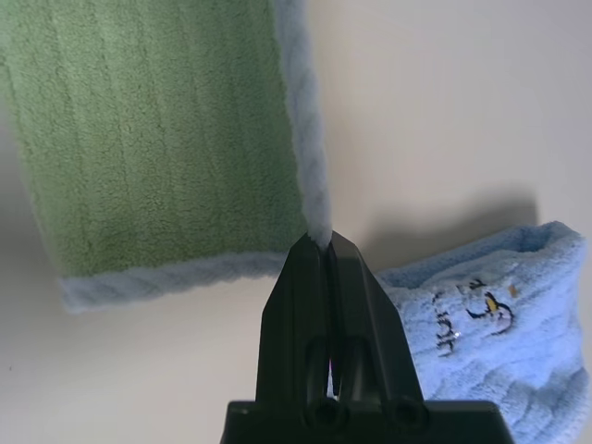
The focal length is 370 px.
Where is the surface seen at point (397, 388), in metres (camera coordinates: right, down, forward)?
(0.021, 0.033, 0.071)

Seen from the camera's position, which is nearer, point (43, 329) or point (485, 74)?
point (43, 329)

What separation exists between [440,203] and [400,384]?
0.169 meters

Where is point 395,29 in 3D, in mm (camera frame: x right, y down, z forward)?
(54, -99, 187)

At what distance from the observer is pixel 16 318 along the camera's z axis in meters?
0.149

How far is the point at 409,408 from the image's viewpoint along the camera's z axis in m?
0.063

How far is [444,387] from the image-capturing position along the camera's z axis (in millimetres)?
177

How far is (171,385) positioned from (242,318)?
0.046 metres

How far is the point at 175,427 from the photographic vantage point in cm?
18.0

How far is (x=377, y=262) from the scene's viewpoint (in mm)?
206

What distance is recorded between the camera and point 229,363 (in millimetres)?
187

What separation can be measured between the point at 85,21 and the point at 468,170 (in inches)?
8.34

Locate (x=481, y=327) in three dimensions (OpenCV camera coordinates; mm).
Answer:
(93, 51, 175)

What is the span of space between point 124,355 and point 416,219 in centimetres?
16.9

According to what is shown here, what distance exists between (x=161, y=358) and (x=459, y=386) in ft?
0.481

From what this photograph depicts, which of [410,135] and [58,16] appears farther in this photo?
[410,135]

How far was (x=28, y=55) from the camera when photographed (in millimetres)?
131

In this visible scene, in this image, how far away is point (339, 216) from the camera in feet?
0.629

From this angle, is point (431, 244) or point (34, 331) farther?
point (431, 244)

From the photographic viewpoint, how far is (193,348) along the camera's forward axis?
0.179 metres

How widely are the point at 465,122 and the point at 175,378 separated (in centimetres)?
21.5
